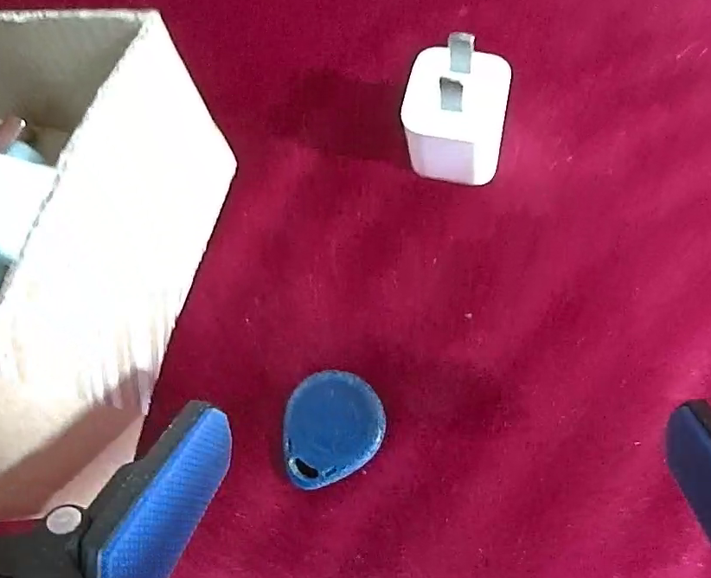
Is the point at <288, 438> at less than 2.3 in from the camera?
No.

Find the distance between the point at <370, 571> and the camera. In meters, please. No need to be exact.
About 0.13 m.

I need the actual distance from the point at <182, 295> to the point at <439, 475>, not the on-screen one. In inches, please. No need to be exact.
About 3 in.

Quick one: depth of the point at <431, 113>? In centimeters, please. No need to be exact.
About 13 cm.

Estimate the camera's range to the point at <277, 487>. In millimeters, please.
About 137 mm.

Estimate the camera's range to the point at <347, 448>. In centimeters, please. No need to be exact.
About 13 cm.

